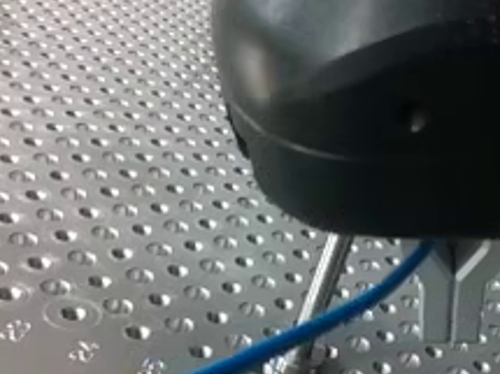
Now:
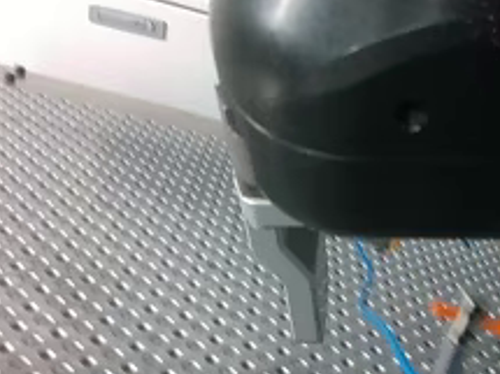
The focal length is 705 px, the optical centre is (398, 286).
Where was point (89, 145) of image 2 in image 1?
out of view
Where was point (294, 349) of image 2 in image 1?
hidden
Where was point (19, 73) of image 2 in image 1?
out of view
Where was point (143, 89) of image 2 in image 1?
out of view
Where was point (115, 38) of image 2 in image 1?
out of view
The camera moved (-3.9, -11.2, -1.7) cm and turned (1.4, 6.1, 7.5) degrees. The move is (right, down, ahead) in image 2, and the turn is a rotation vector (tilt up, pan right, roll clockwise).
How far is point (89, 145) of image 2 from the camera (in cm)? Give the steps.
Match in image 1: out of view, so can't triangulate
Depth by eye ≈ 61.4 cm
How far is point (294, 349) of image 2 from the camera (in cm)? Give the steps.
Match in image 1: hidden, so can't triangulate
Depth by eye ≈ 43.1 cm
